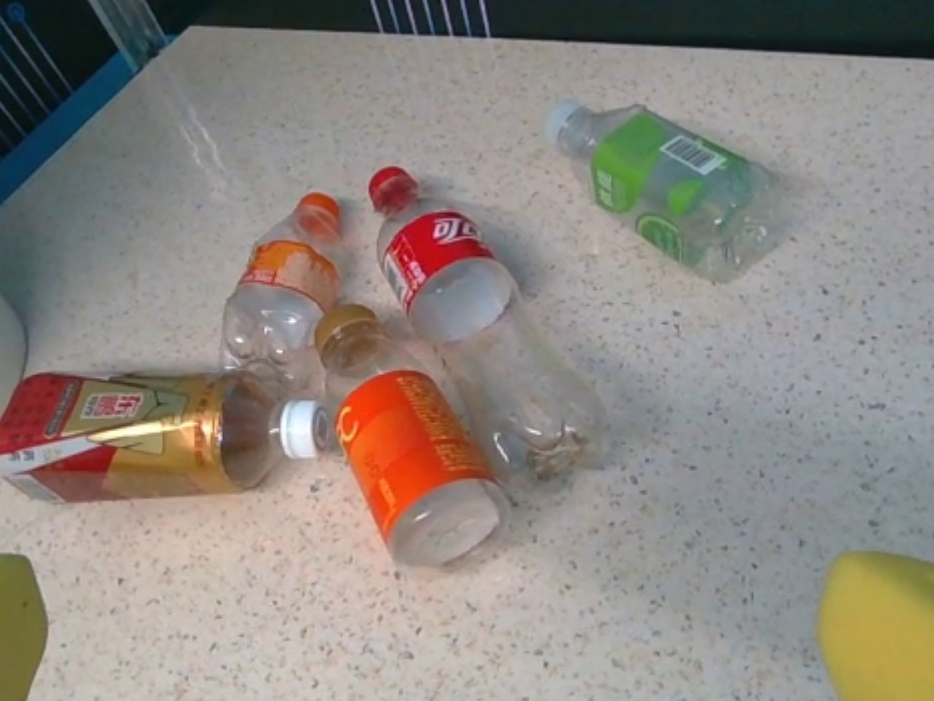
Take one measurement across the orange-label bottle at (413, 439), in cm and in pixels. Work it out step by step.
Actual span ≈ 5.2 cm
Edge pixels: (356, 471), (454, 417)
Span in the image = √((454 - 356)² + (471 - 417)²) = 112 px
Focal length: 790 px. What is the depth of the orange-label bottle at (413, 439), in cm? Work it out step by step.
Depth = focal length × actual span / span in the image = 790 × 5.2 / 112 = 36.7 cm
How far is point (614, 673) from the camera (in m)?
0.325
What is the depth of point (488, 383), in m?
0.381
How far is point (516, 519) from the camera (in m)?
0.382
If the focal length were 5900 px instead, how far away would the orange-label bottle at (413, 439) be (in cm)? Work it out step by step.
Depth = focal length × actual span / span in the image = 5900 × 5.2 / 112 = 273.9 cm
